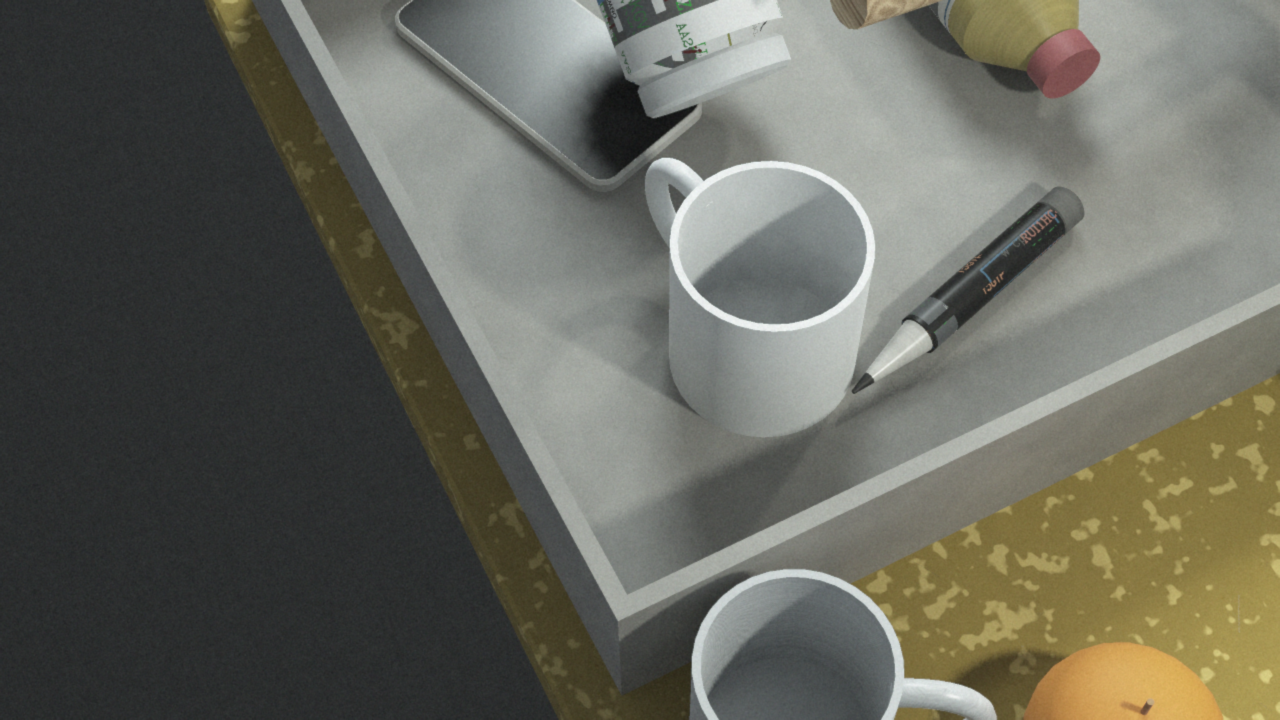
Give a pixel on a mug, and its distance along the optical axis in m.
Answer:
(762, 274), 0.801 m

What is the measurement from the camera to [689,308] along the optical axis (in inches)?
28.05

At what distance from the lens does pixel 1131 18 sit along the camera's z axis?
2.890 ft

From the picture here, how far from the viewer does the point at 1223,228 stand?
2.687ft

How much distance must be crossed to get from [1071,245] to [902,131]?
94 mm

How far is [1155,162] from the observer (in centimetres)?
83.8

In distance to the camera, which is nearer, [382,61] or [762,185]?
[762,185]

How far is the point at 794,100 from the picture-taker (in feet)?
2.813

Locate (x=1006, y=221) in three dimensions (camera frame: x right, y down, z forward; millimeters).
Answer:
(163, -62, 822)

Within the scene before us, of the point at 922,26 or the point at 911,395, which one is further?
the point at 922,26

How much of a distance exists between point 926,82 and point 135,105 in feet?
4.413

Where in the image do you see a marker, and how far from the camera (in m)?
(978, 282), 0.784 m

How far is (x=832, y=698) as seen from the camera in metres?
0.709

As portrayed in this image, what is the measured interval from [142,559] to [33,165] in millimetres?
493

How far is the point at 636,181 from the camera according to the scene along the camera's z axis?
0.835 metres

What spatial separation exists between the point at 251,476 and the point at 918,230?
1095mm

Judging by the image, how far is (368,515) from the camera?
5.769 ft

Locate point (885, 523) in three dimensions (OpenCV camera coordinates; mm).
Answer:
(93, 62, 701)

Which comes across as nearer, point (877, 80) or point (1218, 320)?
point (1218, 320)
